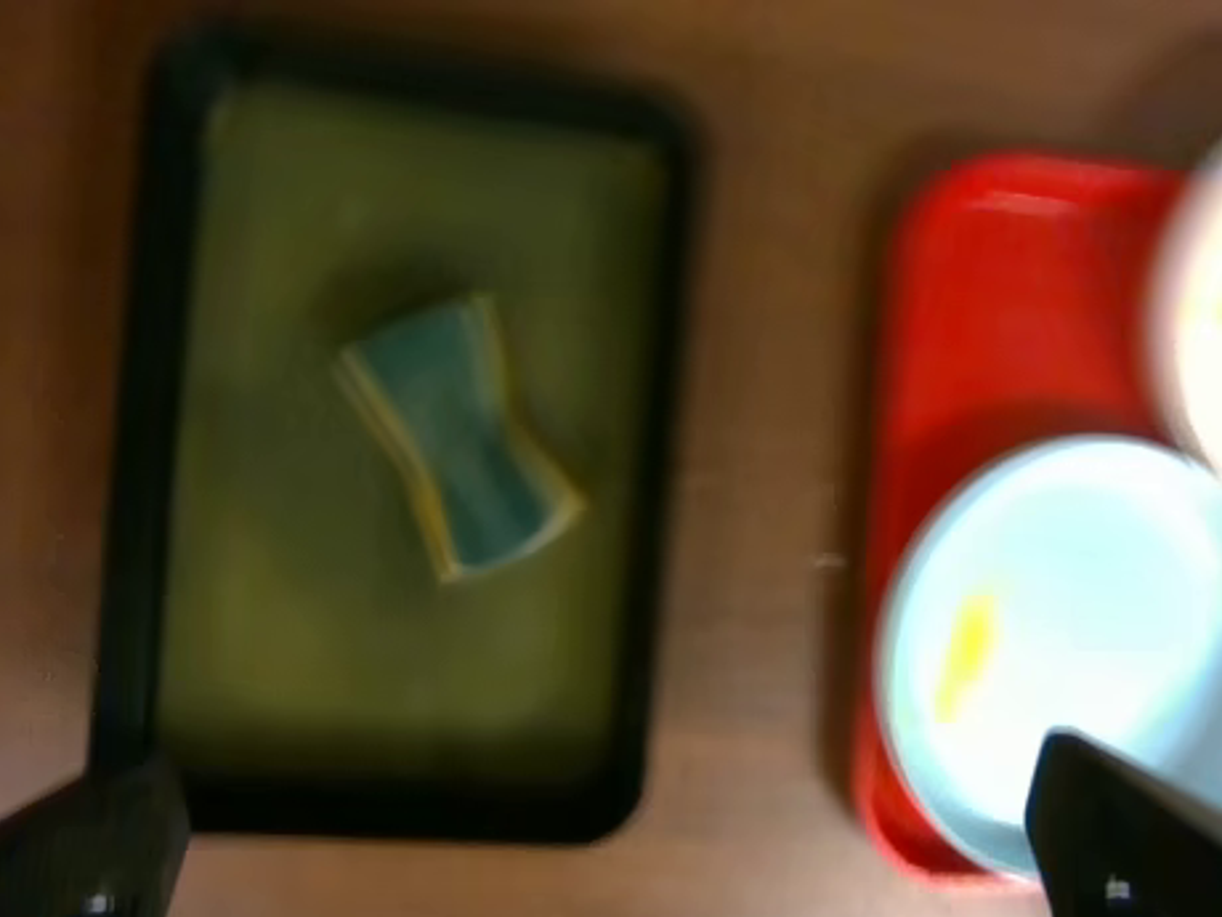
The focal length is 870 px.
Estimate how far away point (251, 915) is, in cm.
32.7
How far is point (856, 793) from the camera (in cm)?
36.8
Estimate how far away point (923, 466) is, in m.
0.376
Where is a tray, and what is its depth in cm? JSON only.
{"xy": [373, 703], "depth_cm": 33.6}
